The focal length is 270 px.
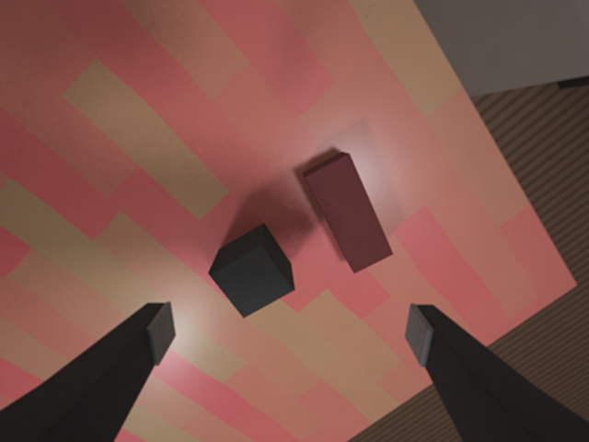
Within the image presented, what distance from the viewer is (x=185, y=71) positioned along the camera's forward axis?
0.16 m

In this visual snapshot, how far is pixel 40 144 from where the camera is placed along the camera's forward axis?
0.16 m

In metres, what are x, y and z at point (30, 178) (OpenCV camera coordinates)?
(-0.165, -0.027, 0.168)

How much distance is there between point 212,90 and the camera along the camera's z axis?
16.1 cm

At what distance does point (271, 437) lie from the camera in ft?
0.84

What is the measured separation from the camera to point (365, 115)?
0.17 meters

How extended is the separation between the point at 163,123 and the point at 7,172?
0.332 feet

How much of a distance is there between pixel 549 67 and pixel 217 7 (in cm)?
61.4

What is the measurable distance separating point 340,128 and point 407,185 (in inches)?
2.45

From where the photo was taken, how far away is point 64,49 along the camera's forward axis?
149mm

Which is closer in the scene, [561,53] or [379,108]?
[379,108]

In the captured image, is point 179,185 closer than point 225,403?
Yes

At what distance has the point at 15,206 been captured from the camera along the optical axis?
173 mm

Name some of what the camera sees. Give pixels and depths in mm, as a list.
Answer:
- block [348,211]: 172 mm
- cube [252,271]: 158 mm

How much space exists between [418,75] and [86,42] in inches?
7.60

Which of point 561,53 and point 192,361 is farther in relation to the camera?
point 561,53

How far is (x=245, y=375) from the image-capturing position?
0.23 meters

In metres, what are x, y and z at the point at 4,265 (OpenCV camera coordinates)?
(-0.199, 0.031, 0.184)
